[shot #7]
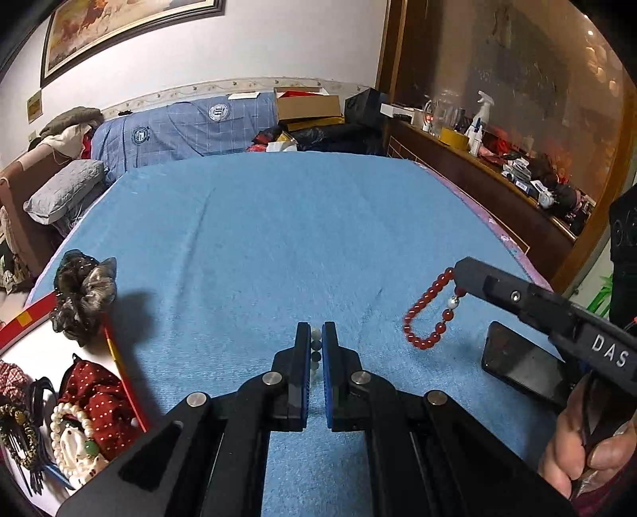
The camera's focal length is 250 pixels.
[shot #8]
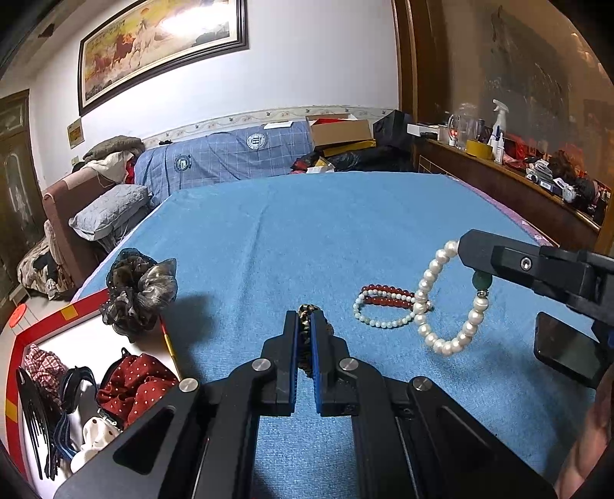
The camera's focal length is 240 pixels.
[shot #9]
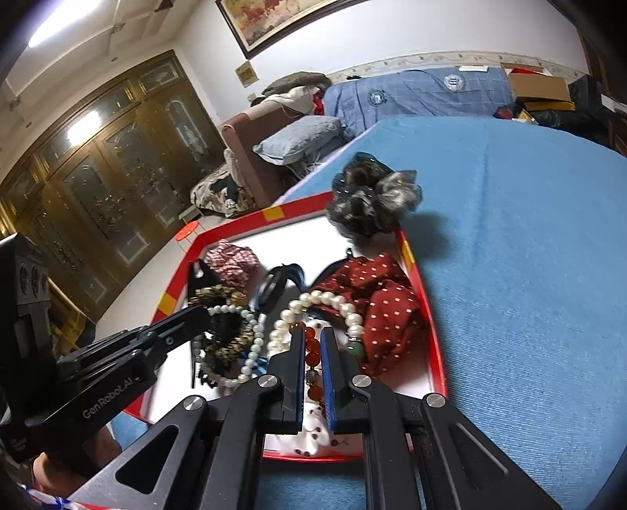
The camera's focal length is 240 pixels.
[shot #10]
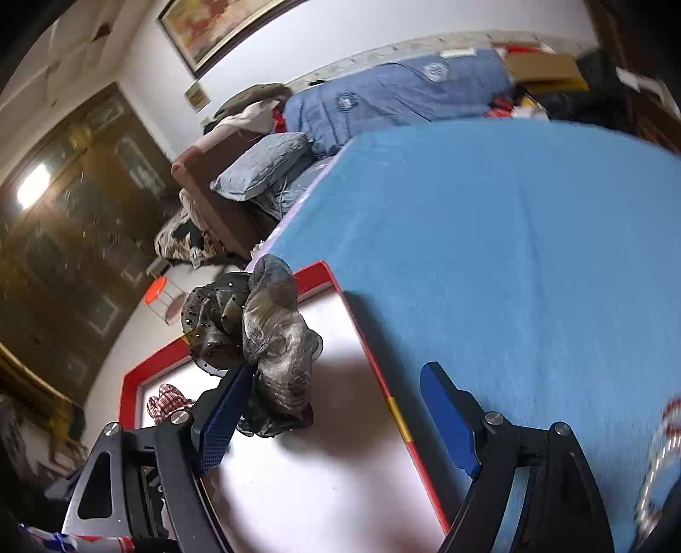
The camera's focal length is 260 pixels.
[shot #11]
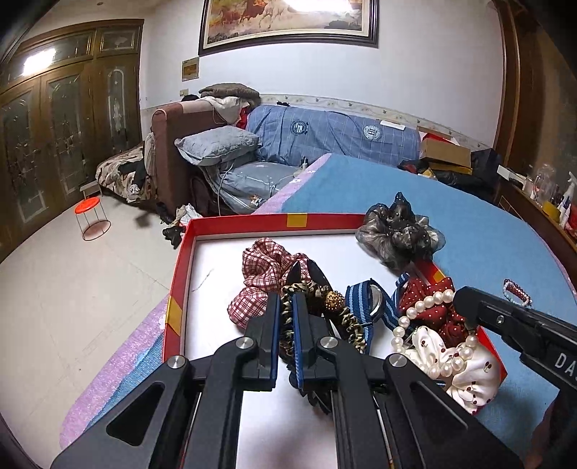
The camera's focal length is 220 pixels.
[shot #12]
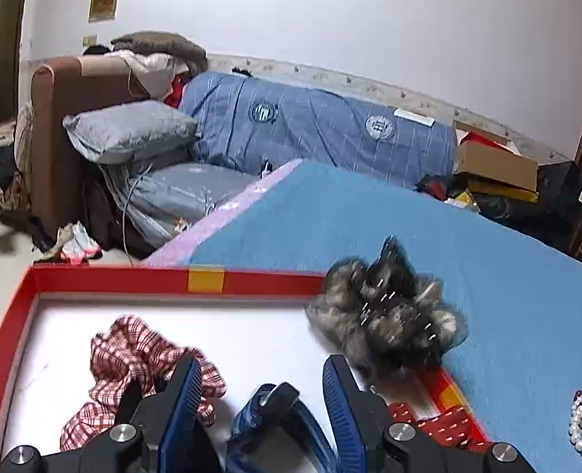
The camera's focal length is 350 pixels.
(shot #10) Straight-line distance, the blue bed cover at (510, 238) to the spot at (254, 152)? ~62.9 in
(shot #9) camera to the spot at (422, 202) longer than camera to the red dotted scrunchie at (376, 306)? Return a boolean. true
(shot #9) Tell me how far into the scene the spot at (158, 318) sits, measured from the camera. ~8.8 in
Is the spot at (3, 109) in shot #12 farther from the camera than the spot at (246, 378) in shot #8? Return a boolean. true
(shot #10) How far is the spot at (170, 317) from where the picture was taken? ~77.7 in
